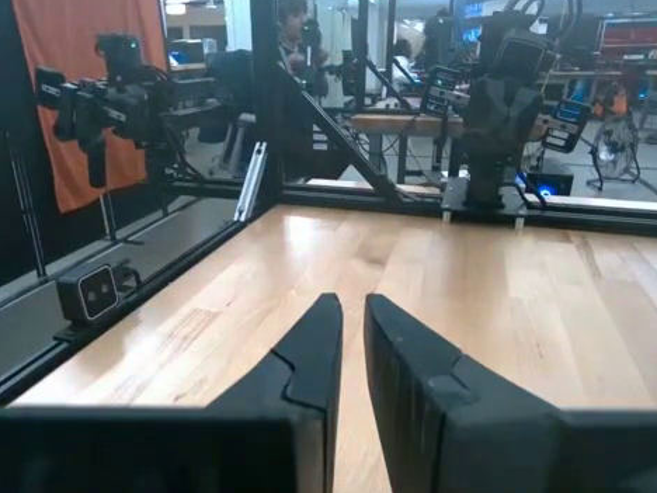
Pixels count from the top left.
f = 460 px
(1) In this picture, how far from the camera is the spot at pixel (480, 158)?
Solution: 70 centimetres.
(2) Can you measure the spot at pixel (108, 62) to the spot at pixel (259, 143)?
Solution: 27 centimetres.
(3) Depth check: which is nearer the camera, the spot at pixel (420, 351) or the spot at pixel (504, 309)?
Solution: The spot at pixel (420, 351).
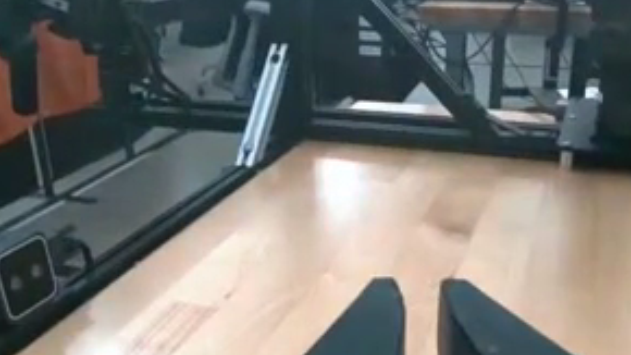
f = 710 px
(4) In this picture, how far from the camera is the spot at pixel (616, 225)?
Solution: 58 centimetres.
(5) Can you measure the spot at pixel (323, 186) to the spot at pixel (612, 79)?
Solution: 31 centimetres.
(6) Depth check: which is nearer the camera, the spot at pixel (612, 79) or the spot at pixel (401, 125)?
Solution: The spot at pixel (612, 79).
